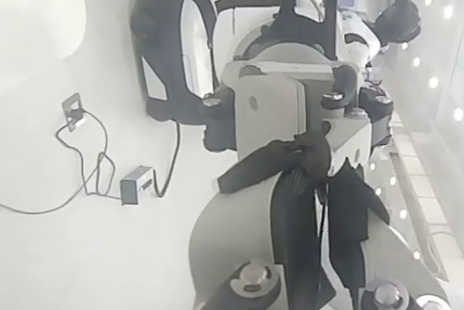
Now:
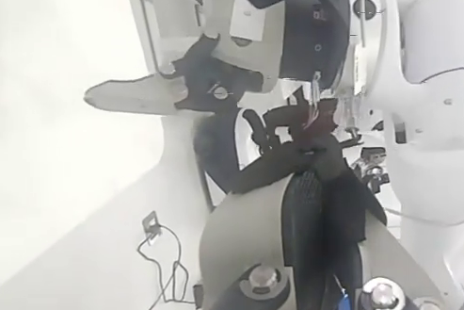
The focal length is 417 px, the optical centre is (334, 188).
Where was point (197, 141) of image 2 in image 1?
[134, 20]
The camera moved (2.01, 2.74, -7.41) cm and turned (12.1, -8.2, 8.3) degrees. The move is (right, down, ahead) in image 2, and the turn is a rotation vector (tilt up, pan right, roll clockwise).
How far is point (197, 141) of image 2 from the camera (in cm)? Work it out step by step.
In image 1: (134, 20)
Lens distortion: small
Without the rotation = (134, 20) rotated by (-12.1, 8.2, -8.3) degrees = (198, 145)
Shift in y = 145 - 141 = 4 px, too small to triangulate
Depth by eye ≈ 241.7 cm
